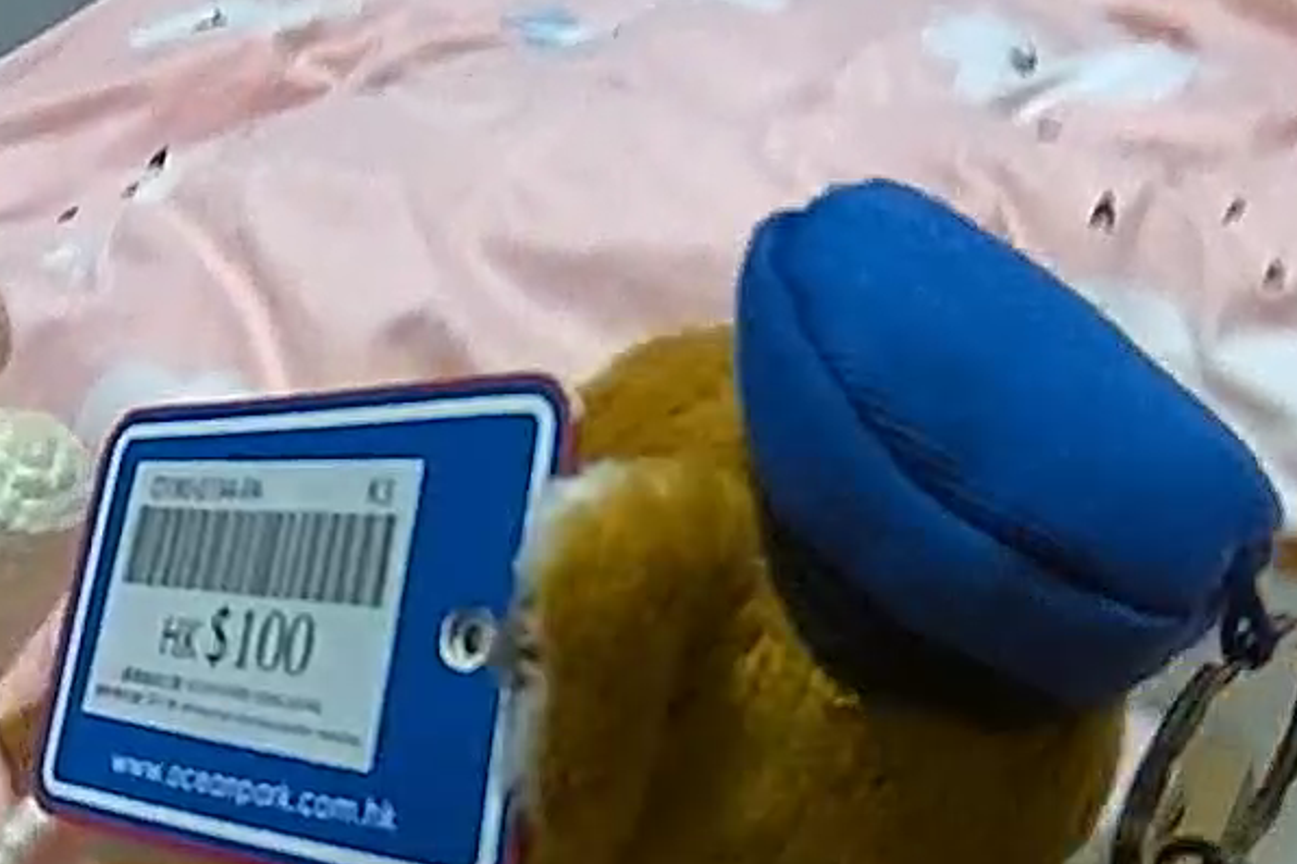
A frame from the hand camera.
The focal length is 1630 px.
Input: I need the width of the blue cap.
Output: approximately 3 cm
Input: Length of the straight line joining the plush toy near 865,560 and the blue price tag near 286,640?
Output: approximately 4 cm
